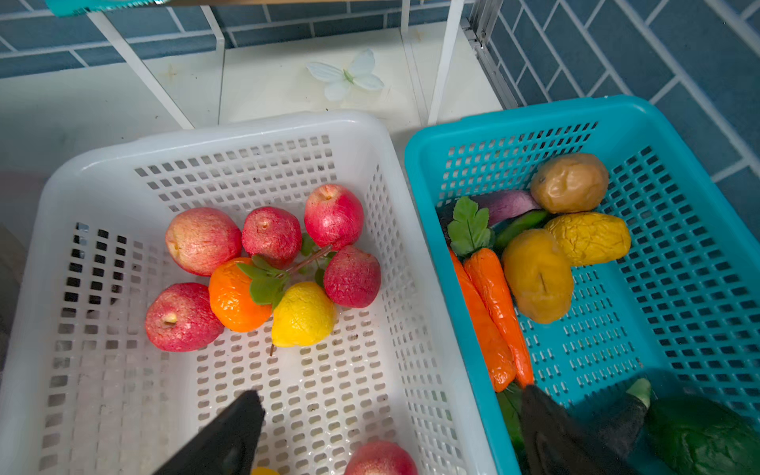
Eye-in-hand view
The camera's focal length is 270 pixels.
Query: The teal basket at (535, 111) is fixed in place; which horizontal direction should the white basket at (247, 128) be shifted to reach it?
Result: right
Query: Does a forward translation of 0.12 m leave the gripper's fingertips short of the point level with the teal basket at (535, 111)? (Y/N)
Result: Y.
Query: Does a 0.08 m forward stroke of the gripper carry the fingertips past the white basket at (247, 128)? (Y/N)
Result: N.
